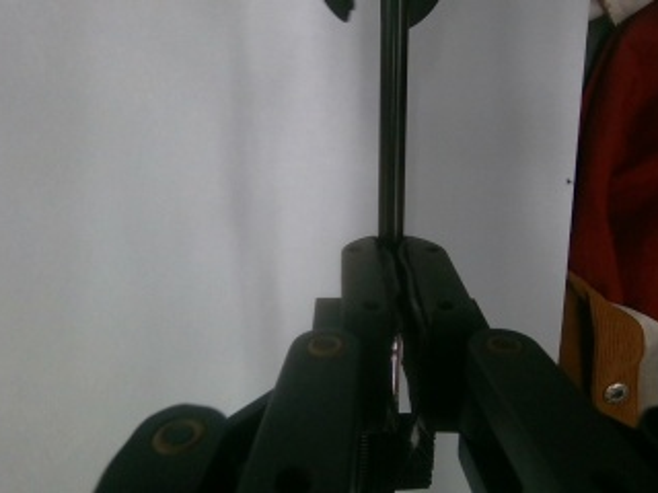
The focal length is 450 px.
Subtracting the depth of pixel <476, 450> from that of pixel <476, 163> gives 0.09 meters.
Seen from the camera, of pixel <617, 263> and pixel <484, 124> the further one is pixel <617, 263>.
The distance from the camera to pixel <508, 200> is 0.17 meters.
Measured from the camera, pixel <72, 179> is 0.16 meters away.
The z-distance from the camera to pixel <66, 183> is 0.16 meters.
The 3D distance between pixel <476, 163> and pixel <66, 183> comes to 0.15 meters.
